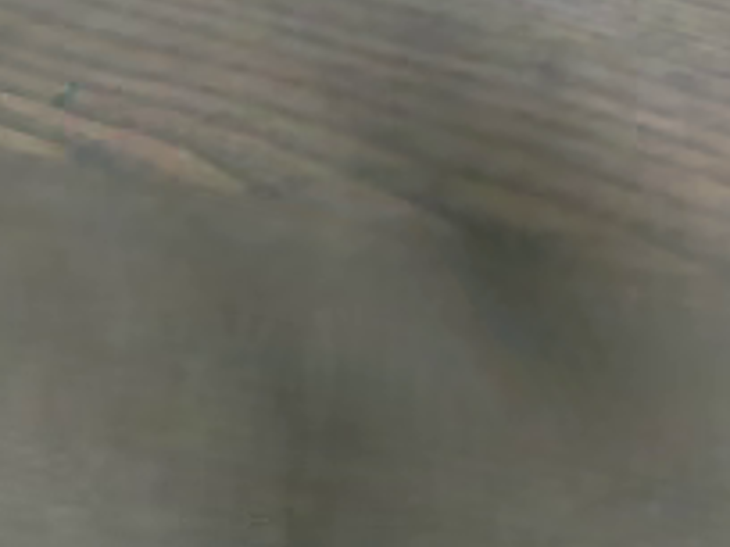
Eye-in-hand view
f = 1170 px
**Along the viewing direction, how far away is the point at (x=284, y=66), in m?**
0.423 meters

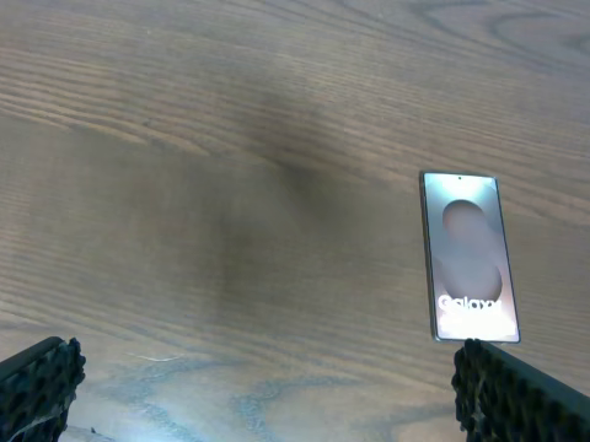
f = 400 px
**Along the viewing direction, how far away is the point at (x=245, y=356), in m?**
0.331 meters

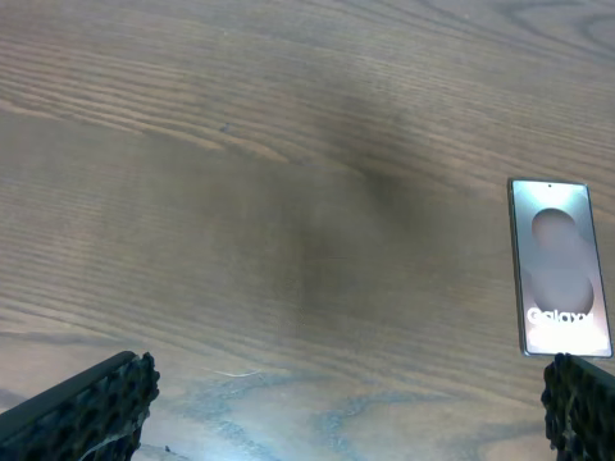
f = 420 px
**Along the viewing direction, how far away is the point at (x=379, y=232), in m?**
0.373 meters

